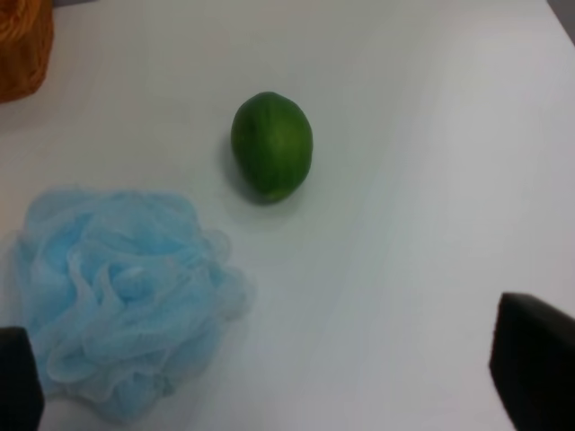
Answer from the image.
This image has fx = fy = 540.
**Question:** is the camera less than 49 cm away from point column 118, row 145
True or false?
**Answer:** true

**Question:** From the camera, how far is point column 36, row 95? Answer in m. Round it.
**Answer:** I'd estimate 0.34 m.

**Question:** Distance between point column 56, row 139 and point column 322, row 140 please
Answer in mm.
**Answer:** Approximately 165 mm.

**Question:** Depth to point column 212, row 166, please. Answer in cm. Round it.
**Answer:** Roughly 34 cm from the viewpoint.

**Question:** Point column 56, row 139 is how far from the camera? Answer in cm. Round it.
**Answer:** Somewhere near 33 cm.

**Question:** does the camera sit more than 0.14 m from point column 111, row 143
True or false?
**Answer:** true

